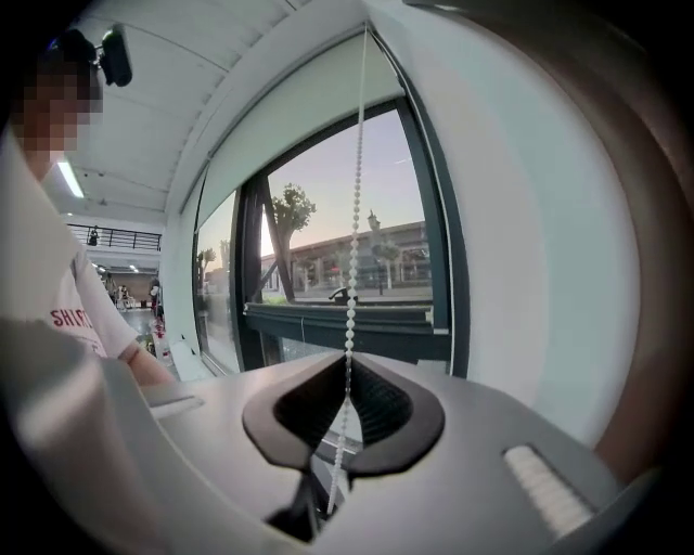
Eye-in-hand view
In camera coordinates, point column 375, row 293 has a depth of 44.3 centimetres.
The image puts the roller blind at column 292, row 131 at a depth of 49.0 centimetres.
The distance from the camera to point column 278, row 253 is 68.3 centimetres.
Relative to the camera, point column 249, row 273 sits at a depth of 70.7 centimetres.
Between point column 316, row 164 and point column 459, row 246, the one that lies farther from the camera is point column 316, row 164.
